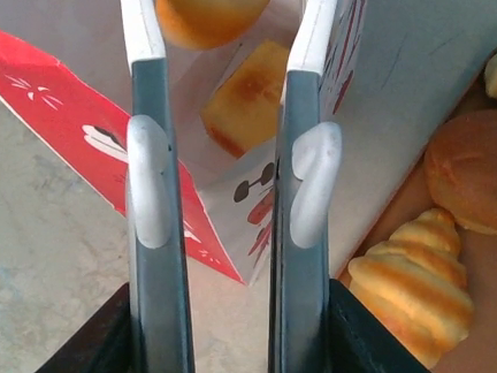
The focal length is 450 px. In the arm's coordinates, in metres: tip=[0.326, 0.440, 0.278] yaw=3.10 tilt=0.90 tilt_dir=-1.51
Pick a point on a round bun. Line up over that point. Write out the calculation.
Round bun: at (496, 169)
Where the gripper would land: (279, 333)
Offset right in the picture ≈ 0.155 m
Offset up in the picture ≈ 0.103 m
Picture right, in the arm's axes = (cos(yaw), sin(yaw)) = (cos(3.10), sin(3.10)) = (-0.999, 0.042)
Picture up, in the arm's axes = (-sin(yaw), cos(yaw)) = (-0.042, -0.999)
Move = offset right × picture right + offset up × picture up = 0.155 × (-0.999, 0.042) + 0.103 × (-0.042, -0.999) = (-0.159, -0.096) m
Goal = tip + move = (0.326, 0.440) + (-0.159, -0.096) = (0.167, 0.344) m
Distance to move = √((-0.159)² + (-0.096)²) = 0.186 m
Lined up before the move (within 0.02 m)? 0.186 ≥ 0.02, so no
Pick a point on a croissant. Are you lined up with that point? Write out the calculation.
Croissant: at (410, 279)
Where the gripper would land: (279, 333)
Offset right in the picture ≈ 0.088 m
Offset up in the picture ≈ 0.032 m
Picture right, in the arm's axes = (cos(yaw), sin(yaw)) = (cos(3.10), sin(3.10)) = (-0.999, 0.042)
Picture up, in the arm's axes = (-sin(yaw), cos(yaw)) = (-0.042, -0.999)
Move = offset right × picture right + offset up × picture up = 0.088 × (-0.999, 0.042) + 0.032 × (-0.042, -0.999) = (-0.089, -0.028) m
Goal = tip + move = (0.326, 0.440) + (-0.089, -0.028) = (0.237, 0.412) m
Distance to move = √((-0.089)² + (-0.028)²) = 0.093 m
Lined up (within 0.02 m)? 0.093 ≥ 0.02, so no
